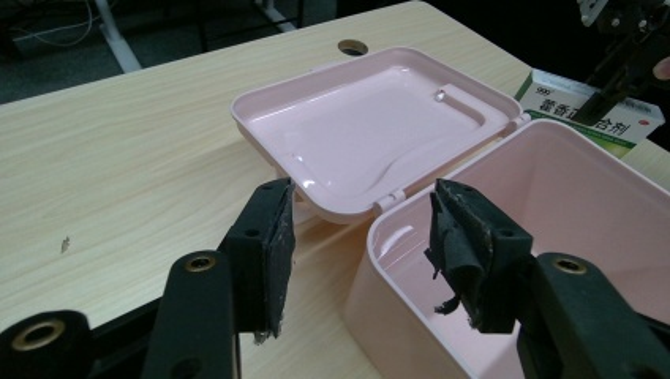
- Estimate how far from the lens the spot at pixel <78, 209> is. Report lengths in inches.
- 12.5 inches
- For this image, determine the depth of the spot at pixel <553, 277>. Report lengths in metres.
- 0.065 metres
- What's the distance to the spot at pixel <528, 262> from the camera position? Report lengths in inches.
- 2.9 inches
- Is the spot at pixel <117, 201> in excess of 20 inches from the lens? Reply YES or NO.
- NO
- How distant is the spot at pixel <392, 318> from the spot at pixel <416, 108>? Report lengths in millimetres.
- 207 millimetres
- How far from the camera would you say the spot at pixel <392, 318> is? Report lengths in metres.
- 0.195 metres
